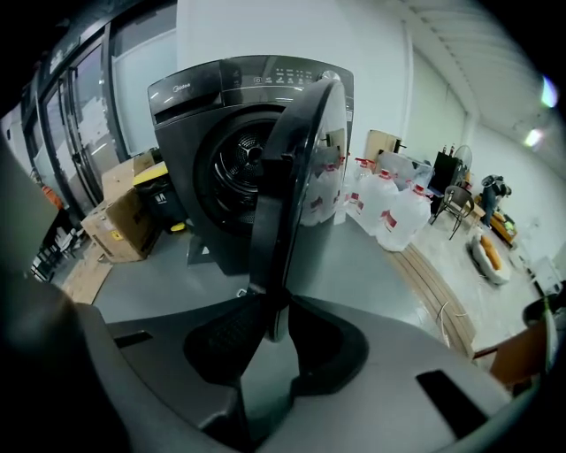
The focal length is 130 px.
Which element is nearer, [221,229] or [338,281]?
[221,229]

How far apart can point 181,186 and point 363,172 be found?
1100 mm

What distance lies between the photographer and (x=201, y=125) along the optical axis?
0.809 feet

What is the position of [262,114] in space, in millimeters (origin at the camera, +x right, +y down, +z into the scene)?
(-49, -283, 271)

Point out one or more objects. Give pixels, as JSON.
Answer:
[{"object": "dark washing machine", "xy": [199, 106]}, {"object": "door", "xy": [296, 168]}]

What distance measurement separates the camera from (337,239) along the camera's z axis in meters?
0.825

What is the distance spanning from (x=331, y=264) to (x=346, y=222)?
1.323ft

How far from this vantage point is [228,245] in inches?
20.54

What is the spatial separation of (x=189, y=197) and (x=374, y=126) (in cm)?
168.6

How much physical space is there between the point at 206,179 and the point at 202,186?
25mm

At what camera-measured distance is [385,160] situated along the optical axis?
114.4cm

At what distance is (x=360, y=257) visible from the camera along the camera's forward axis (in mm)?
745

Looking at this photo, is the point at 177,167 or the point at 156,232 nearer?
the point at 177,167

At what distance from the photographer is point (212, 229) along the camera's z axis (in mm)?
460

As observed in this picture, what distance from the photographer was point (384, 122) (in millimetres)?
985

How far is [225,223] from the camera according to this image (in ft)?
1.522

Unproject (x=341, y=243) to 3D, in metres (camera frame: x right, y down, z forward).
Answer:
(0.378, 0.094, 0.802)

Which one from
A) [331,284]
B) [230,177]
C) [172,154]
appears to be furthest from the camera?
[331,284]
